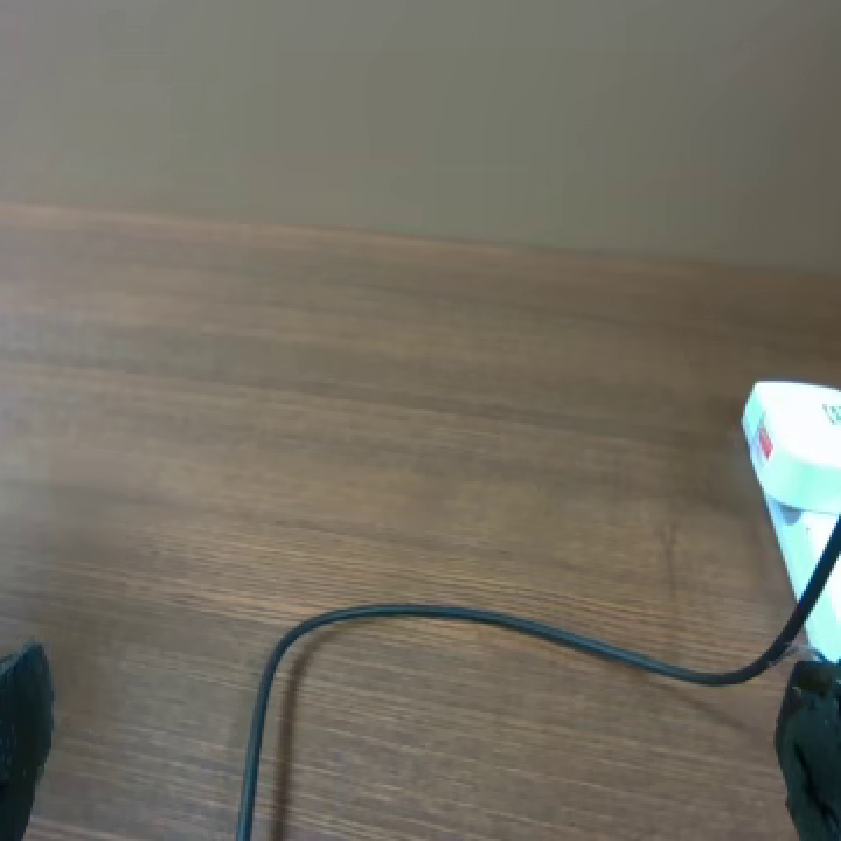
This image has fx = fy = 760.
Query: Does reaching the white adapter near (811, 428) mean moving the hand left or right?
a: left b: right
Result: b
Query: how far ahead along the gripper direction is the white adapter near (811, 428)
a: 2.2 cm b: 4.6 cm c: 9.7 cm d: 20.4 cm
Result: d
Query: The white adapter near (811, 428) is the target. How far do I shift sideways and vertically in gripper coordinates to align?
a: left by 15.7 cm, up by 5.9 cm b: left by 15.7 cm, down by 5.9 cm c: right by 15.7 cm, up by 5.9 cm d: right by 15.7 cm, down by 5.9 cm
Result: d
